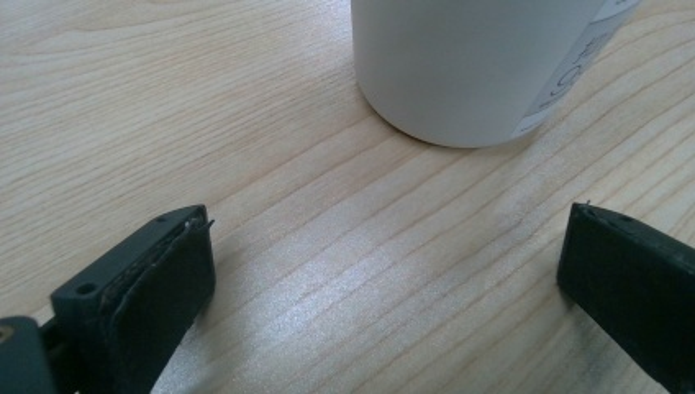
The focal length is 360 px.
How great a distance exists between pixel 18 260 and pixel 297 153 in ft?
0.29

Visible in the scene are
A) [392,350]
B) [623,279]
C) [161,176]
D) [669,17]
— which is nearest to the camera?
[623,279]

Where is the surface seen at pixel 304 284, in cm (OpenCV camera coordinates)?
(-1.2, 2.5, 10.0)

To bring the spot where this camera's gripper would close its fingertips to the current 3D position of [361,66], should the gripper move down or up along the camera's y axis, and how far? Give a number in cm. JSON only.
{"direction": "up", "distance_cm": 5.0}

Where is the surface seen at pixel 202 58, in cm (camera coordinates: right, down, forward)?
(-5.8, -5.5, 14.0)

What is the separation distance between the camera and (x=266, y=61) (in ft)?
0.46

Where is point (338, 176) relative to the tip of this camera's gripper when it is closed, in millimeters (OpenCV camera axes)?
(-13, -14, 2)

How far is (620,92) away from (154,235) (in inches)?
6.05

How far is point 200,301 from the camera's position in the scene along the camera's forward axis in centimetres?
8.7

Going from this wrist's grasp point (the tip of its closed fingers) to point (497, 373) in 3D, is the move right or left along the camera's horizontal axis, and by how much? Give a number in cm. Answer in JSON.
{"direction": "right", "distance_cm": 2.8}

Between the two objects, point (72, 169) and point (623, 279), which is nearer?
point (623, 279)

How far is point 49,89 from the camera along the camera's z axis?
0.437 feet

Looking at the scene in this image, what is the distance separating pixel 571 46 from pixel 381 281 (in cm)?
7.4

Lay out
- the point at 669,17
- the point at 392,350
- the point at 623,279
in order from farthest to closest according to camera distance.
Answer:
the point at 669,17 > the point at 392,350 > the point at 623,279

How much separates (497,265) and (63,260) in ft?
0.42

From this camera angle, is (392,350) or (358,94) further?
(358,94)

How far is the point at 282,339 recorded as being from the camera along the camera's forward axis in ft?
0.31

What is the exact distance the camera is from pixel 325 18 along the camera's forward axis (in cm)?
14.9

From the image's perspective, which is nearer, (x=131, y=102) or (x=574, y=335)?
(x=574, y=335)

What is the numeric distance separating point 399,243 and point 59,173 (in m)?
0.11

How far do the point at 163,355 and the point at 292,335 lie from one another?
0.03m

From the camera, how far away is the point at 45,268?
0.338 ft

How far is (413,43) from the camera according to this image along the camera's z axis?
0.09 meters

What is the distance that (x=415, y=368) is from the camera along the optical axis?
9.0 centimetres

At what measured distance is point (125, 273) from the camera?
0.06 meters

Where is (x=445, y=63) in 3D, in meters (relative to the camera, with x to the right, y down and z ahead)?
(0.024, -0.033, 0.087)

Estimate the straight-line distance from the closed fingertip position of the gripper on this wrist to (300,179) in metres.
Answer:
0.03
